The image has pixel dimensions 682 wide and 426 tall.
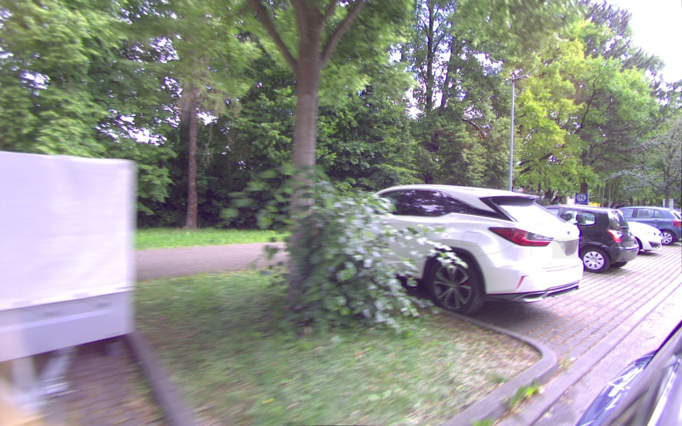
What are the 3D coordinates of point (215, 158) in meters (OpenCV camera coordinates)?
(-5.58, -2.22, 16.29)

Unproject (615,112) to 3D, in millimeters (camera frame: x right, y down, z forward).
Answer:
(20063, -6704, 25407)

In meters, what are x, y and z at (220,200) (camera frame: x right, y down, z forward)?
(-5.27, -0.35, 16.00)

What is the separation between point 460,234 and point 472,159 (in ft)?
46.7

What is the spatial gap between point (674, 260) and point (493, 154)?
9.26 m

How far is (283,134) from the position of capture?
15480mm

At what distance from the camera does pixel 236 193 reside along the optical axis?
3.10 m

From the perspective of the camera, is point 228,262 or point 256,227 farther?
point 256,227

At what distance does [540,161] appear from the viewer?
23545mm

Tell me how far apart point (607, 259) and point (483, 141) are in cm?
1228

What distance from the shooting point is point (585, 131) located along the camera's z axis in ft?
86.7

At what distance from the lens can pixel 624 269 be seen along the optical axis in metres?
8.25

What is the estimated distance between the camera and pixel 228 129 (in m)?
14.6

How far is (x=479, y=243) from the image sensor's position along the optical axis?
4.27 metres

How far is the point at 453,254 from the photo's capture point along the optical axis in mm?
4605

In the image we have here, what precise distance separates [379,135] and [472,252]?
1227 cm

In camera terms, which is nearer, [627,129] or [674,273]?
[674,273]

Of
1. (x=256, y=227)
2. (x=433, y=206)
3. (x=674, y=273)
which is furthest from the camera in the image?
(x=256, y=227)

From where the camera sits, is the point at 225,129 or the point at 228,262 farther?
the point at 225,129

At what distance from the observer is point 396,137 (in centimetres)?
1610

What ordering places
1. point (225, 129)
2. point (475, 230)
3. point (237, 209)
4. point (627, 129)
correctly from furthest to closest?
1. point (627, 129)
2. point (225, 129)
3. point (475, 230)
4. point (237, 209)

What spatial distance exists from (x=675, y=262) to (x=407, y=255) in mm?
9202

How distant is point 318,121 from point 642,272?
839 cm
